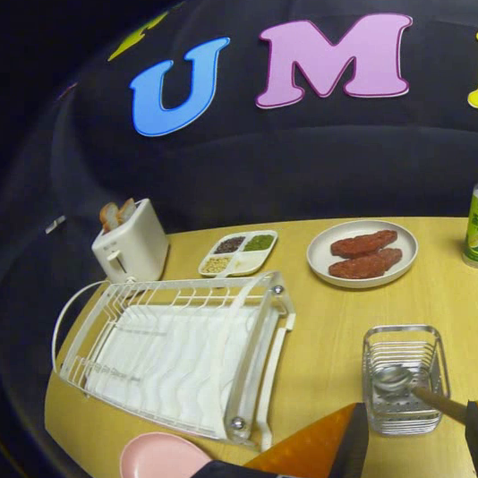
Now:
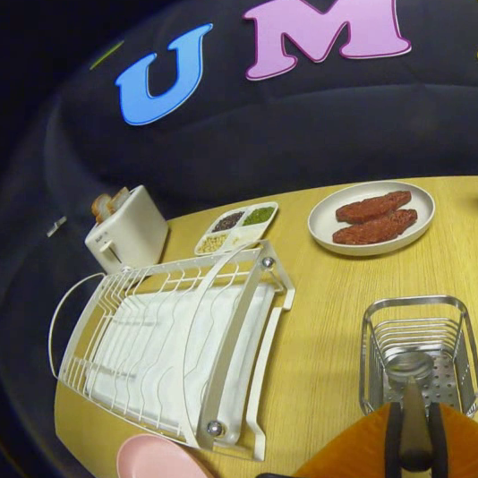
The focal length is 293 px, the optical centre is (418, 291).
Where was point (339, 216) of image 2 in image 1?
[334, 250]
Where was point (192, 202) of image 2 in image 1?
[194, 221]
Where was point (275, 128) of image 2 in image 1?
[278, 159]
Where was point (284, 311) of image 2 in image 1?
[287, 331]
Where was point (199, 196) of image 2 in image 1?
[201, 216]
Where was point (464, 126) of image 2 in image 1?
[448, 169]
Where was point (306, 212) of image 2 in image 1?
[304, 244]
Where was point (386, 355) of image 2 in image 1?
[375, 370]
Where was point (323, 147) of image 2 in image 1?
[321, 181]
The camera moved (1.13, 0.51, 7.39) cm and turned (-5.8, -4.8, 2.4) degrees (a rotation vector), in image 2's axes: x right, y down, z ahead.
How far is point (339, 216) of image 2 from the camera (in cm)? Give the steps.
In image 1: (334, 250)
Lens distortion: too large to triangulate
Estimated depth ≈ 45.3 cm
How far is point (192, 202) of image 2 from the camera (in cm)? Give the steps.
In image 1: (194, 221)
Lens distortion: too large to triangulate
Estimated depth ≈ 58.8 cm
